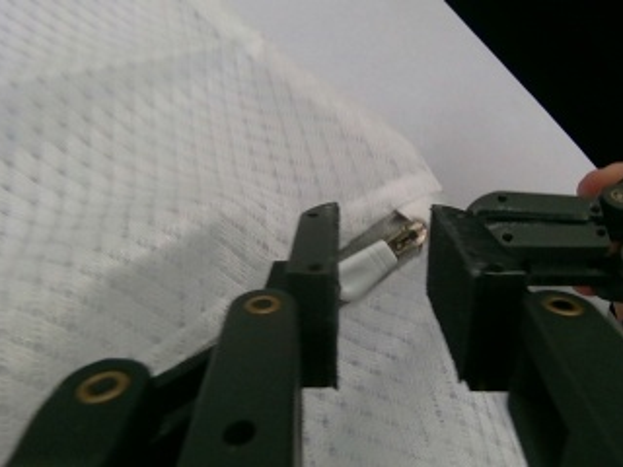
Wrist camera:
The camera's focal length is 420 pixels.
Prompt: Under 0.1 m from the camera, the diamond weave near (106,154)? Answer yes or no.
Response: No

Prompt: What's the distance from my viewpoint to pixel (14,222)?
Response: 0.121 m

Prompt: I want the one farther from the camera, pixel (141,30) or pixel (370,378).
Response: Pixel (141,30)

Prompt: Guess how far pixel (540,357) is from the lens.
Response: 0.061 m

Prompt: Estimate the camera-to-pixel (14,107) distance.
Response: 0.134 m

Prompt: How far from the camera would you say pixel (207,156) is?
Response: 0.158 m

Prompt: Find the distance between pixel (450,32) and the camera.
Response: 0.298 m

